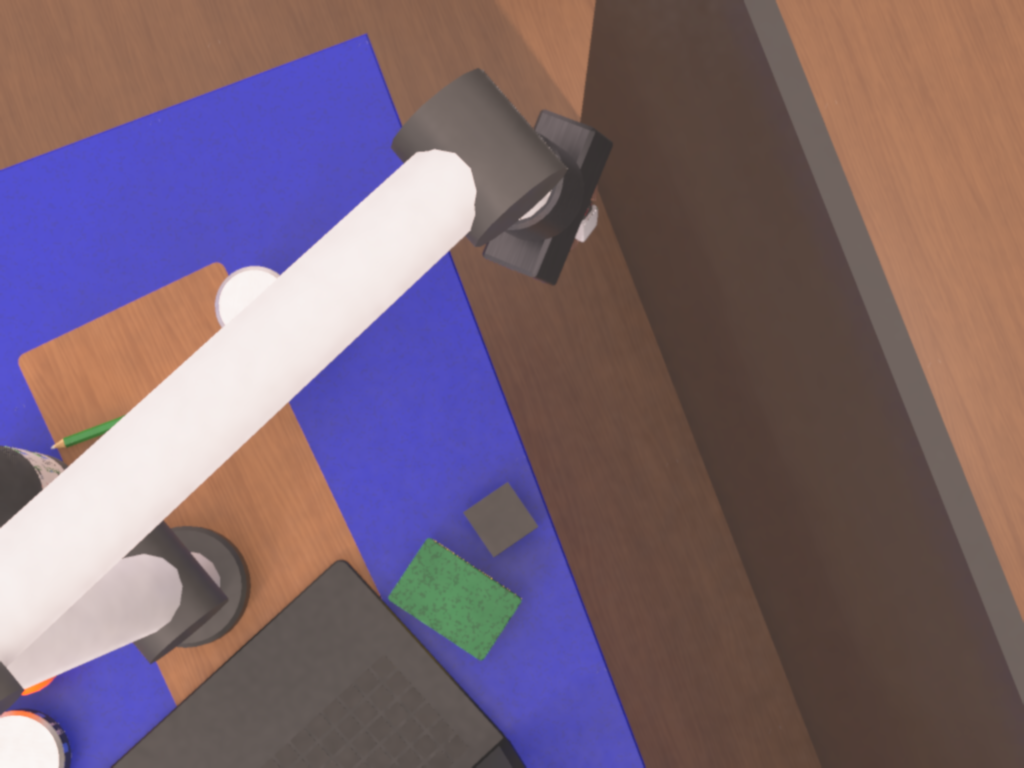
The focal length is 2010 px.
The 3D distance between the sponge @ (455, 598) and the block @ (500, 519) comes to 0.08 m.
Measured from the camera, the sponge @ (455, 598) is 1.75 m away.
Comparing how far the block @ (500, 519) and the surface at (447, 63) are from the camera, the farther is the surface at (447, 63).
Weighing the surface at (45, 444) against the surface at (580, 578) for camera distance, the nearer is the surface at (45, 444).
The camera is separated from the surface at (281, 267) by 1.81 m.
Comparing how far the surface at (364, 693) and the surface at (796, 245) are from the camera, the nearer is the surface at (796, 245).
